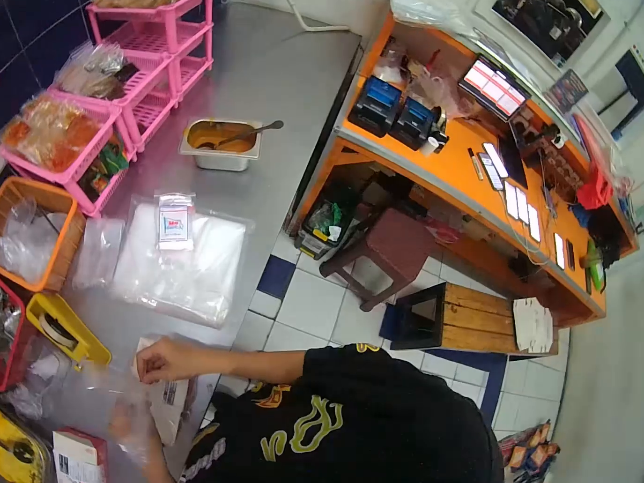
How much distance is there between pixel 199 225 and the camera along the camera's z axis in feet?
1.834

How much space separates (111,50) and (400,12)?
0.817 metres

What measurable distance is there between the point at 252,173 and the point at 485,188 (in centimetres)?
82.0

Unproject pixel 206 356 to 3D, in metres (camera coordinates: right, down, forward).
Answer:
(-0.167, 0.173, 0.380)

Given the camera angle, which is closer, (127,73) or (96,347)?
(96,347)

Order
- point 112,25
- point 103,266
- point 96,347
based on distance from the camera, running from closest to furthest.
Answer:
point 96,347 → point 103,266 → point 112,25

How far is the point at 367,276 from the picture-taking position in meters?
1.580

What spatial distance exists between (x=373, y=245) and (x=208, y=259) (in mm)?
743

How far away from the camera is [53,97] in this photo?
0.386 m

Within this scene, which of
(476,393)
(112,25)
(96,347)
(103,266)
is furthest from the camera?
(476,393)

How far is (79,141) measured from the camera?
0.411 metres

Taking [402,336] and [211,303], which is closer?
[211,303]

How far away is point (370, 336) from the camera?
4.890ft

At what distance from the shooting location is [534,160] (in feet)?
3.862

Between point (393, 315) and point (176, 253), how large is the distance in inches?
49.31

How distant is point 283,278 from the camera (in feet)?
4.757

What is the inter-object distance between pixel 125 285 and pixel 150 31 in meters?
0.762

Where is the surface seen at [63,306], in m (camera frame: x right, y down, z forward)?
(-0.519, 0.133, 0.400)

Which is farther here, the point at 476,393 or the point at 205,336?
the point at 476,393

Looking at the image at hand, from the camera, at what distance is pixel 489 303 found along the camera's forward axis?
1.237m

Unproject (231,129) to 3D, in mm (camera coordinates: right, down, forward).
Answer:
(-202, -260, 607)

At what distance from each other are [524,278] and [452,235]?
2.330ft

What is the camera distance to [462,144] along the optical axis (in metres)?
0.991
